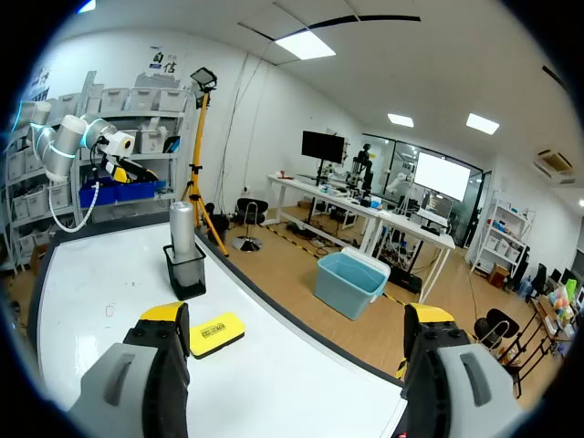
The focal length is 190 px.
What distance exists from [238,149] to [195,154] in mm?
1002

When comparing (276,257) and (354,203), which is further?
(276,257)

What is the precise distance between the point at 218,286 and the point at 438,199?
214.8 cm

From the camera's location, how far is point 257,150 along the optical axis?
9.540 ft

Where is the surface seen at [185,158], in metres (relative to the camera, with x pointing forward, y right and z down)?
(2.050, -1.410, -0.825)

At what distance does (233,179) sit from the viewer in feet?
9.051

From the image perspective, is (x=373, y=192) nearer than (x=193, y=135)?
No

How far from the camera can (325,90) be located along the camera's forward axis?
10.840 feet

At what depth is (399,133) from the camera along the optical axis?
4.691 metres

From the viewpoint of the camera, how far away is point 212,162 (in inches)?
93.75

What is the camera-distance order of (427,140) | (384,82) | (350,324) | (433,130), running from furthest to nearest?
(427,140), (433,130), (384,82), (350,324)

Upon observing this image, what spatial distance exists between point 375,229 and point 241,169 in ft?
6.964

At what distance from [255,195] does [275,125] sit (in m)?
1.263

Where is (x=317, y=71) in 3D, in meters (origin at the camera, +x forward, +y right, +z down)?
(2.505, 0.343, -2.571)

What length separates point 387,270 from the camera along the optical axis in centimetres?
159.5

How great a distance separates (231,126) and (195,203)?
131.1 cm

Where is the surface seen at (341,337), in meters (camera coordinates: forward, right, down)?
(1.187, 0.323, 0.819)

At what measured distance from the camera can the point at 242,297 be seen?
0.398 meters

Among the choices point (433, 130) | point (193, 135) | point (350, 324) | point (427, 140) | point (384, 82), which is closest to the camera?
point (350, 324)

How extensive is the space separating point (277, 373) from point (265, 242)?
2.159 metres

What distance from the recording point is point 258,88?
2402mm

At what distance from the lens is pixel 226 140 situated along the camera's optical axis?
2.417 m

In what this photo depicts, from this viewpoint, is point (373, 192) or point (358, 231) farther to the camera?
point (373, 192)
